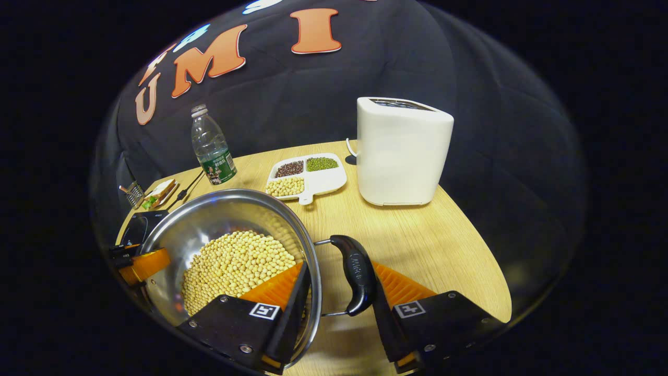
Input: How far is the spot at (454, 89) to the spot at (211, 261)? (in centimeters) Return JSON.
Output: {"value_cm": 86.7}
Input: Guess how far the spot at (211, 261) is from the lens. (in centimeters) Return JSON.
Output: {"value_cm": 16.7}
Input: Distance, the spot at (271, 295) to the spot at (259, 274)? (in centimeters) Return JSON.
Output: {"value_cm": 9.0}
Input: Could you tell me how far apart the spot at (336, 209) and the spot at (289, 97) really are? (in centimeters) Return JSON.
Output: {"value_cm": 45.0}
Input: I want to know how far the spot at (289, 97) is from the camera. (in centimeters) Return JSON.
Output: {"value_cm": 44.9}
